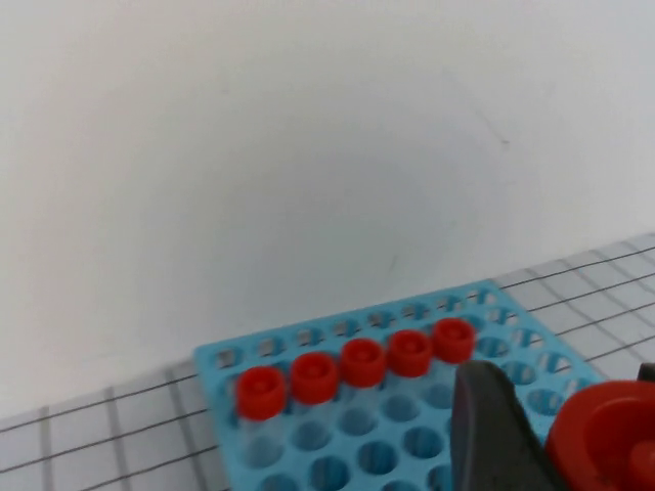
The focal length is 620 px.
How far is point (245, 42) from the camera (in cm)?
45.0
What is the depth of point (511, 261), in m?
0.667
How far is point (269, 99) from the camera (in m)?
0.477
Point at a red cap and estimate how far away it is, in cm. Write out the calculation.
Pixel: (362, 363)
Edges: (362, 339), (362, 387)
Span in pixels = 387 - 339 = 48 px
Real span ~ 3.0 cm
Distance from the camera = focal length * real span / span in pixels = 620 * 3.0 / 48 = 38.8 cm
